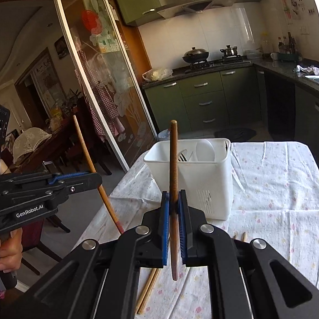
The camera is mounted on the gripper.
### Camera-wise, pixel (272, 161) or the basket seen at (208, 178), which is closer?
the basket seen at (208, 178)

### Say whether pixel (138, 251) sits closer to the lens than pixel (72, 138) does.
yes

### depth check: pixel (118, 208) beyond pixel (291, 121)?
no

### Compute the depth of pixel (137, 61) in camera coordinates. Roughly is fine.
184 centimetres

